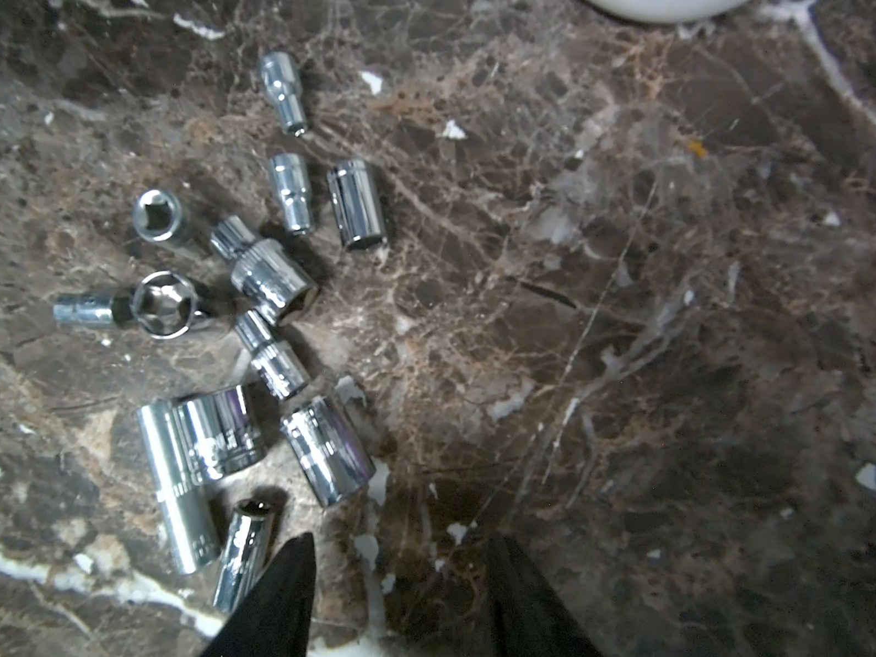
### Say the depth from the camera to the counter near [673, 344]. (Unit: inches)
~4.2 inches

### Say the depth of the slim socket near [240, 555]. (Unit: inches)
~4.0 inches

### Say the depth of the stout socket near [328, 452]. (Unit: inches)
~3.7 inches

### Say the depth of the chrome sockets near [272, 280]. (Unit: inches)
~3.8 inches

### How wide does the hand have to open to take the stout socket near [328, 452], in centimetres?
~1.6 centimetres

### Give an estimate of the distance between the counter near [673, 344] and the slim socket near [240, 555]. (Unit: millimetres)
~133 millimetres

